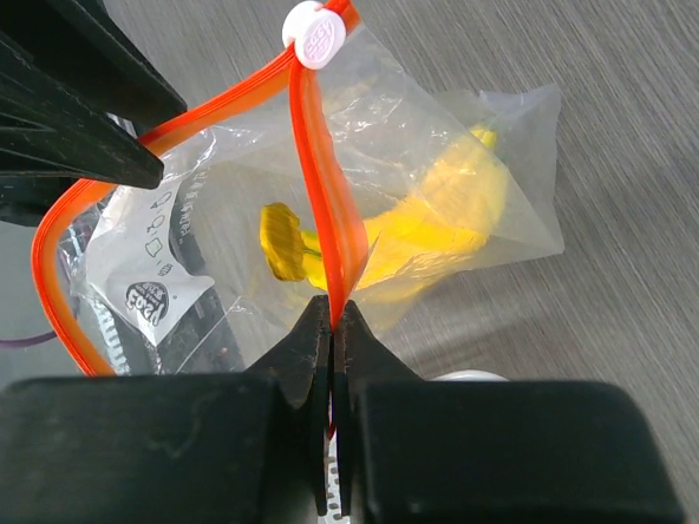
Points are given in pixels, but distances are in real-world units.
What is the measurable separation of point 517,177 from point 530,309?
0.321ft

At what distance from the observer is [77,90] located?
154mm

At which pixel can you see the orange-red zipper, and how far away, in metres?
(319,183), 0.122 metres

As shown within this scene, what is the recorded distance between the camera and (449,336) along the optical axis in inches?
14.43

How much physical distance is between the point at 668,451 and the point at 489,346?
0.428 feet

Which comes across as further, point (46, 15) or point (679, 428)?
point (679, 428)

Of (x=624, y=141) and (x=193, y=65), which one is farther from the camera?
(x=193, y=65)

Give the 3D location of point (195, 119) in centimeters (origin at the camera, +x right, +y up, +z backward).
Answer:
(-5.0, 4.6, -14.9)

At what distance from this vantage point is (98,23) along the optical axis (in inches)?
5.26

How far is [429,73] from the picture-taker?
36.5cm

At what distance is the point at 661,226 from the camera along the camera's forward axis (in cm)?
30.7

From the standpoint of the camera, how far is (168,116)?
16.2cm

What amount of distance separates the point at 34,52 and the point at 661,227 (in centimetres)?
35.1

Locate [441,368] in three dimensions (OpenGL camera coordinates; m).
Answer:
(0.073, -0.085, -0.370)

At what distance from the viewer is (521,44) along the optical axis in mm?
337

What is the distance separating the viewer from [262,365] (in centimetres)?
9.0

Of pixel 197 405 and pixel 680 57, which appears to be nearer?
pixel 197 405

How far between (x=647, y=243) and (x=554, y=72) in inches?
5.36
